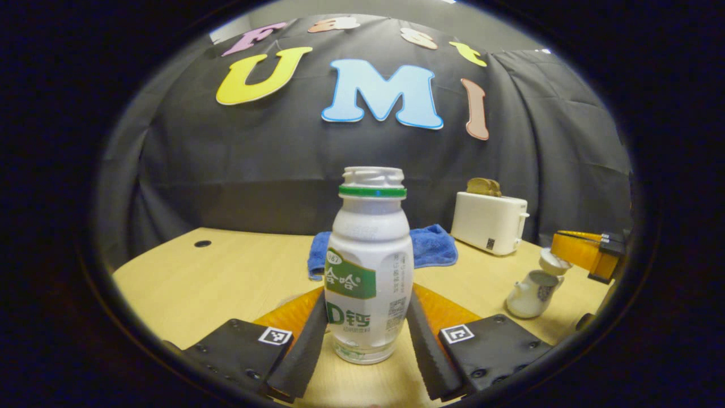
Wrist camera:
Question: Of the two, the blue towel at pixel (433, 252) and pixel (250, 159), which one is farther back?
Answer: pixel (250, 159)

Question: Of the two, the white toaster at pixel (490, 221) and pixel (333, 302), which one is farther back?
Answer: white toaster at pixel (490, 221)

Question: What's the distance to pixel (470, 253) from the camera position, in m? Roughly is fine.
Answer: 0.42

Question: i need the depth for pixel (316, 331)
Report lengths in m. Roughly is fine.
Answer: 0.09

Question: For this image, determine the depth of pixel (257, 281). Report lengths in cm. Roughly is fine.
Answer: 29

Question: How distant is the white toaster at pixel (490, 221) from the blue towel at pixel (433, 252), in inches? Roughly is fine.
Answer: 8

